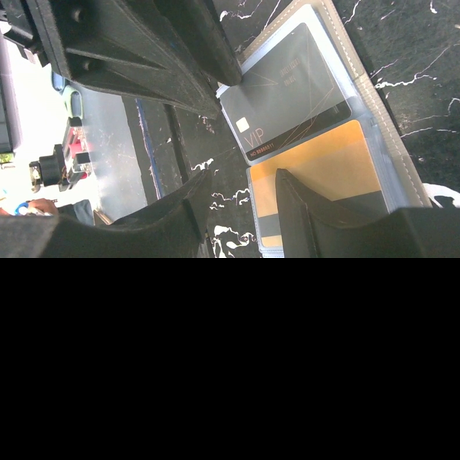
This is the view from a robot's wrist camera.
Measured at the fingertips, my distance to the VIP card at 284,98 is 2.1in.
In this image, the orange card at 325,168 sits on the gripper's right.
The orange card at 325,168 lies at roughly 5.1in from the camera.
